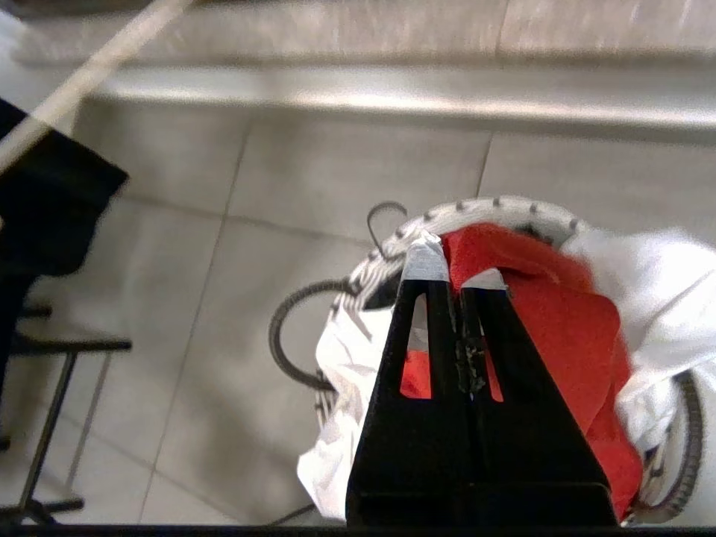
* **measured depth of pixel (x=535, y=142):** 30.2 in
* **pixel (x=215, y=162) depth from viewpoint:** 46.8 in
* **line length pixel (x=277, y=66) to pixel (x=535, y=142):** 16.7 in
* **far object pixel (x=133, y=325) vs pixel (x=277, y=66):** pixel (x=133, y=325)
